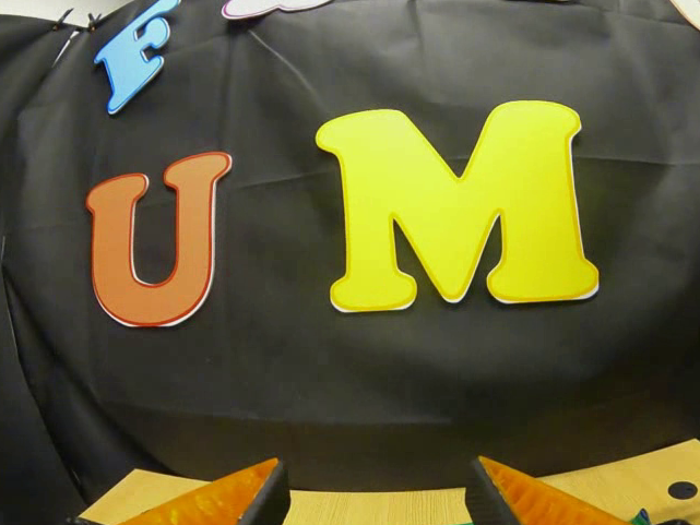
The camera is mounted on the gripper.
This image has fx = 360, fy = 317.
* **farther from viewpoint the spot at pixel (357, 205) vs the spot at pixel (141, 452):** the spot at pixel (141, 452)
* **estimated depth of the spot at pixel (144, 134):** 441 mm
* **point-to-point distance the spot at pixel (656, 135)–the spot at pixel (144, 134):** 721 mm
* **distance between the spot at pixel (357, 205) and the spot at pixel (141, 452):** 569 mm
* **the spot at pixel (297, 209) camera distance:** 399 mm
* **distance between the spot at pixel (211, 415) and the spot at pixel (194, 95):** 518 mm
